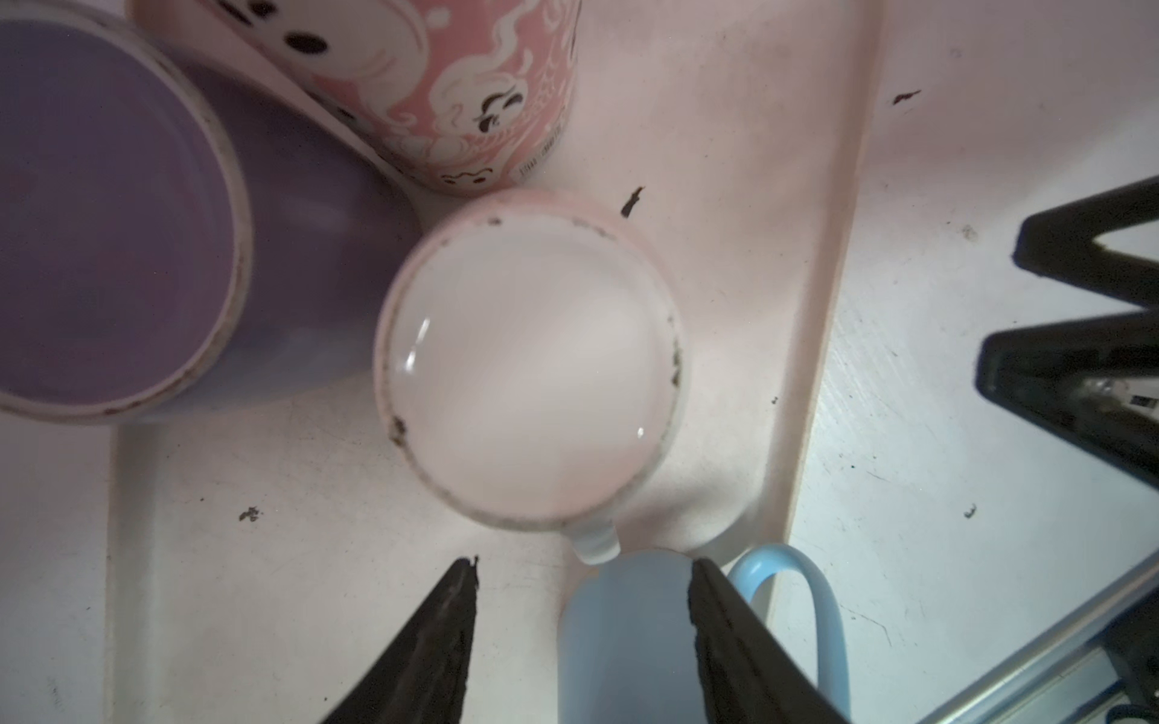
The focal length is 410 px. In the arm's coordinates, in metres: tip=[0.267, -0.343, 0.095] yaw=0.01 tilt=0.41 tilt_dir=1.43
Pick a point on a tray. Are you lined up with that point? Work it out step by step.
Tray: at (259, 604)
Spot straight below the gripper: (567, 468)
Offset right in the picture ≈ -0.133 m
Offset up in the picture ≈ -0.054 m
Picture right, in the arm's axes = (cos(yaw), sin(yaw)) = (cos(0.01), sin(0.01)) = (1.000, 0.010)
Picture up, in the arm's axes = (-sin(yaw), cos(yaw)) = (-0.010, 1.000)
Move = offset right * picture right + offset up * picture up = -0.133 * (1.000, 0.010) + (-0.054) * (-0.010, 1.000) = (-0.132, -0.055) m
New position = tip + move = (0.267, -0.343) + (-0.132, -0.055) = (0.135, -0.398) m
Distance to move = sqrt((-0.132)^2 + (-0.055)^2) = 0.143 m
Lined up (within 0.02 m)? 0.143 >= 0.02, so no
